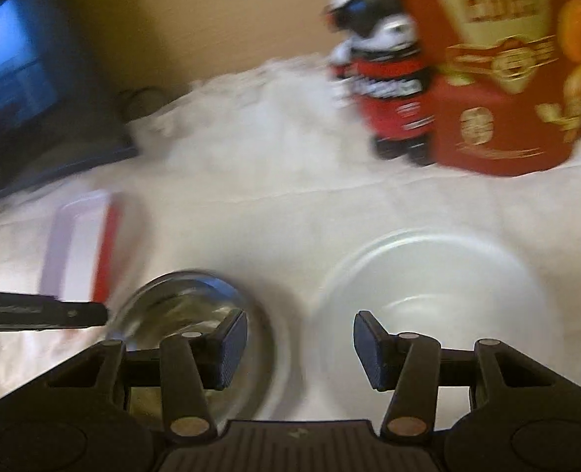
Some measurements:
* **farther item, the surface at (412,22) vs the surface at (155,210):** the surface at (155,210)
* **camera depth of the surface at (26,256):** 19.8 inches
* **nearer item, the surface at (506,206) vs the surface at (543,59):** the surface at (543,59)
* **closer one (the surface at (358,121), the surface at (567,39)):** the surface at (567,39)
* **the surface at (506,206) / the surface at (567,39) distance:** 7.7 inches
